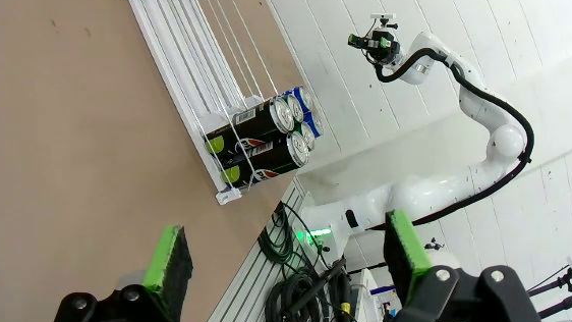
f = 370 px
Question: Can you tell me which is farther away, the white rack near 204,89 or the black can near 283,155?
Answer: The white rack

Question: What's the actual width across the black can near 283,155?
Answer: 5.0 centimetres

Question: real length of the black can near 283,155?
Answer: 14.0 centimetres

